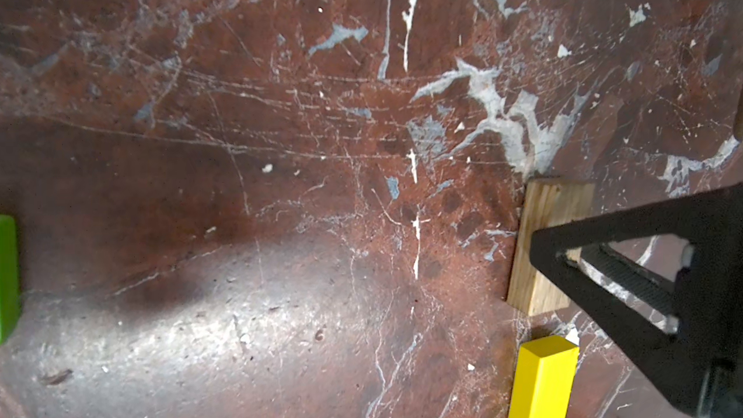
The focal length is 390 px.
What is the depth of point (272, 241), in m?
0.139
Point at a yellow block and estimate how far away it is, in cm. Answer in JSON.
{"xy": [547, 357], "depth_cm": 20.3}
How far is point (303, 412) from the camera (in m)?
0.165
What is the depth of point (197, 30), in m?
0.113
